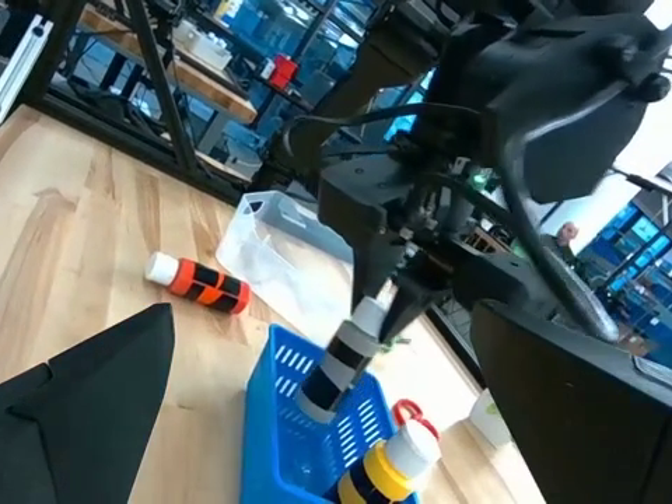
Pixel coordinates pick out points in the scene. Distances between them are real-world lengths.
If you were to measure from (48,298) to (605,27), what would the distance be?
362 mm

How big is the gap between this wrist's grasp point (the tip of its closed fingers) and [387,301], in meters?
0.268

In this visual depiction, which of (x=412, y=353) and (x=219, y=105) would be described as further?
(x=219, y=105)

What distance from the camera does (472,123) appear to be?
25.6 centimetres

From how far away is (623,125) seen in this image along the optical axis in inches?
8.00

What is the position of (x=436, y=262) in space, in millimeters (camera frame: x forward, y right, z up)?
(289, 61, -6)

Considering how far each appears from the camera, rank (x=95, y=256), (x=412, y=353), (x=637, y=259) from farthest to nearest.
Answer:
1. (x=637, y=259)
2. (x=412, y=353)
3. (x=95, y=256)

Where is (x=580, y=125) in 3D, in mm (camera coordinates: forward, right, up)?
(200, 102, 53)

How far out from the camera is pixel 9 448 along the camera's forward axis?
0.161 ft

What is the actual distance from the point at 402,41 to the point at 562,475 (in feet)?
1.593

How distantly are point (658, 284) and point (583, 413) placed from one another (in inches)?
182.00

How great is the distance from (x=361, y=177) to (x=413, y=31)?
0.292 m

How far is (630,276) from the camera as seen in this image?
3.979 metres

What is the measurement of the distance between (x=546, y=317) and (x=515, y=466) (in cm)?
40.9

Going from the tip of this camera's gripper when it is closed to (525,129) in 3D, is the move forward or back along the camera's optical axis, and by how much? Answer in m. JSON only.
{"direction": "forward", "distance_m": 0.086}

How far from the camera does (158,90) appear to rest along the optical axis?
58.4 cm

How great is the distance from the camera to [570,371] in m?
0.084

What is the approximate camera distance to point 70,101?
1.914 feet

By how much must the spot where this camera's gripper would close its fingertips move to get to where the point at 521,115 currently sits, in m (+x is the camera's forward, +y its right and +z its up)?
(0.085, 0.076, 0.074)

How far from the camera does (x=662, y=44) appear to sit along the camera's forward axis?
19.3cm

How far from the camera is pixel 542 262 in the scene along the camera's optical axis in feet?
0.601

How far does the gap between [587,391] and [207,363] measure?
33.2cm

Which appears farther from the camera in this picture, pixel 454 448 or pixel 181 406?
pixel 454 448

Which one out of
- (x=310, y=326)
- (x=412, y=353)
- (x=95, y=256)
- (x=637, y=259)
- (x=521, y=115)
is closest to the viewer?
(x=521, y=115)

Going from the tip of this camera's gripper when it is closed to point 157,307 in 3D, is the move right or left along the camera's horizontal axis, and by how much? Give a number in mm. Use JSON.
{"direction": "left", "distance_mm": 39}

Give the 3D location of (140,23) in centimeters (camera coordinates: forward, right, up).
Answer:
(53.6, -24.1, 28.3)

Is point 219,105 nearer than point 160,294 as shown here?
No
